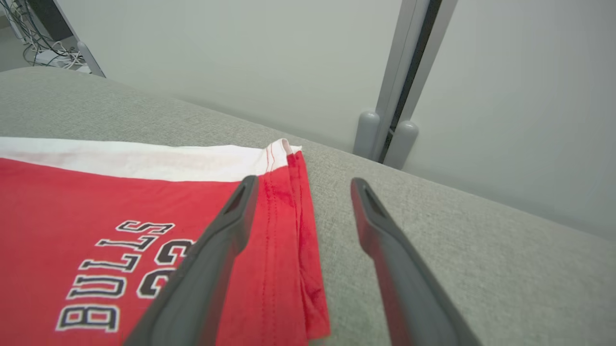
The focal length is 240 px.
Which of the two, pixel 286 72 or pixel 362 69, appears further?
pixel 286 72

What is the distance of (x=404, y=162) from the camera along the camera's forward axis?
0.489m

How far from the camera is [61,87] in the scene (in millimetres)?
298

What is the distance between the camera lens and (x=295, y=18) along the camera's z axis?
385 mm

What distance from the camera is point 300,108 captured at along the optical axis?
0.505 meters

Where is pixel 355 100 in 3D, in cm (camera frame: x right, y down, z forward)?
(9.2, -13.0, 44.2)

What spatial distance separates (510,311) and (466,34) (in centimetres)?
33.2

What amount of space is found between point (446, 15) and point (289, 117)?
329 millimetres

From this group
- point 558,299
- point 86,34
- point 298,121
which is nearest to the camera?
point 558,299

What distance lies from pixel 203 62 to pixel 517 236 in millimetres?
608

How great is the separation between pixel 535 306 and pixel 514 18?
1.068 ft

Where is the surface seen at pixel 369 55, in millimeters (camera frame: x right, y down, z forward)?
(102, -184, 379)

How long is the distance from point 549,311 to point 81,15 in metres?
1.023

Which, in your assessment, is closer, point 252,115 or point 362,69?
point 362,69

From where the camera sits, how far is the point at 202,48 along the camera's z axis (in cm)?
50.9

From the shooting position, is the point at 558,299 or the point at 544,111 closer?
the point at 558,299

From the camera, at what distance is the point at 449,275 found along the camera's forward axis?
14.0cm

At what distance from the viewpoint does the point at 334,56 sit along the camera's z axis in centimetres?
40.0

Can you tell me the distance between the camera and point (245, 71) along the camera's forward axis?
50.2cm

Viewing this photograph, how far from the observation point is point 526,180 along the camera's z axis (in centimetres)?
40.2

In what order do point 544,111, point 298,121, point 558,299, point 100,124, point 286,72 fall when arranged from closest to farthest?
point 558,299
point 100,124
point 544,111
point 286,72
point 298,121

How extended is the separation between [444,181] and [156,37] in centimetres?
71.8

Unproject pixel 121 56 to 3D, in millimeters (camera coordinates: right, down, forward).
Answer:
(-525, -320, 652)
